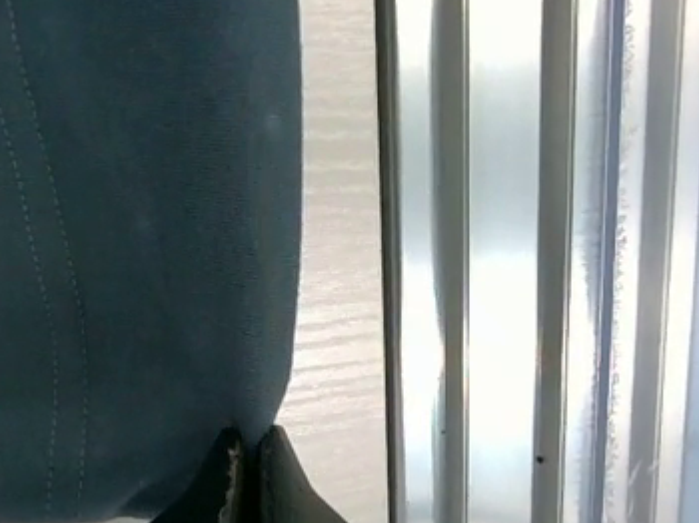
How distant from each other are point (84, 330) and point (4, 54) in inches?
2.20

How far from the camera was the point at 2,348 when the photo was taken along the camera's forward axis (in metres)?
0.152

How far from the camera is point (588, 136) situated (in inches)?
8.41

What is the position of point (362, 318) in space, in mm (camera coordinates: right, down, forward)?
(3, 15, 198)

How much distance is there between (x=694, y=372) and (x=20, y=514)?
18.6cm

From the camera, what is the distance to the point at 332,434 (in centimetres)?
19.9

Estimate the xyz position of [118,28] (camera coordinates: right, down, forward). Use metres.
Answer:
(-0.044, -0.044, 0.150)

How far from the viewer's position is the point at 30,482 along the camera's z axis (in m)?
0.156

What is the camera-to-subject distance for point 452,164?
0.202 m

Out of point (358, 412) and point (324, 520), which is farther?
point (358, 412)

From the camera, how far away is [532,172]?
210mm

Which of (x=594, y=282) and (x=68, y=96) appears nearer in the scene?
(x=68, y=96)

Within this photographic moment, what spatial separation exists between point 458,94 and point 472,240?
0.036 meters

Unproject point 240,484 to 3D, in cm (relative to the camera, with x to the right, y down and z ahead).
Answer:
(-1.6, 3.4, 11.5)

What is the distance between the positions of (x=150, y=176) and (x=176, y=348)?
3.5 centimetres

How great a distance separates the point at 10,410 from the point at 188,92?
0.074m

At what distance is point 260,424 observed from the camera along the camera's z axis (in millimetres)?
156

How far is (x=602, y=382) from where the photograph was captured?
0.224 m

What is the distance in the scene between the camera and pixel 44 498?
0.519 feet

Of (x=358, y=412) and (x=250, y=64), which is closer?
(x=250, y=64)

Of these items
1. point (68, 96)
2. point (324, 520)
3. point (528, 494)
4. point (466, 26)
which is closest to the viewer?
point (324, 520)

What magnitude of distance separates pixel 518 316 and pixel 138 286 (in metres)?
0.104

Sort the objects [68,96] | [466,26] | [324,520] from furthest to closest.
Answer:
[466,26]
[68,96]
[324,520]
